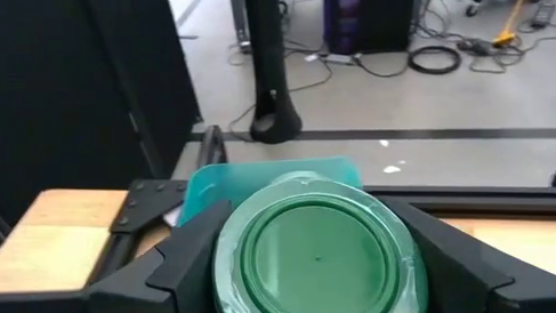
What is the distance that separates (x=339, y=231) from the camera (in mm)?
82

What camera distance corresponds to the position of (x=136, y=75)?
1263mm

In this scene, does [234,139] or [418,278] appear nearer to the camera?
[418,278]

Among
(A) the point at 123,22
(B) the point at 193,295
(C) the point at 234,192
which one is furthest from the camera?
(A) the point at 123,22

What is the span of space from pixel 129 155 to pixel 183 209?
1101mm

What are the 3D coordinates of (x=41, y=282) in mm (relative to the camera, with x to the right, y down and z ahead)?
(-194, 104, 295)

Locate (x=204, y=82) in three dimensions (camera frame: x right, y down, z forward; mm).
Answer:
(-432, -434, 2169)

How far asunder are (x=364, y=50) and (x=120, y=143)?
1623 mm

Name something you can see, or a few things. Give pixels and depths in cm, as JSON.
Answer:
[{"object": "green-lidded jar", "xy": [319, 258], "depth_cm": 7.8}]

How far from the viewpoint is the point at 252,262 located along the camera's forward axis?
0.077 meters

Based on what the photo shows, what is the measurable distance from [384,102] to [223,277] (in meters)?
1.931

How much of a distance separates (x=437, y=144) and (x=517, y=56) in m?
0.982

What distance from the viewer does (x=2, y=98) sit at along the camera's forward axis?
0.812m

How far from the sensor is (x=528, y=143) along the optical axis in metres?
1.591

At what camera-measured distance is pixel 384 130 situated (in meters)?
1.728

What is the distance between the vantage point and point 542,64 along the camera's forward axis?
6.717 feet

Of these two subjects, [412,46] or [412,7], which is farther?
[412,46]

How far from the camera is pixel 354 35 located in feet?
7.305
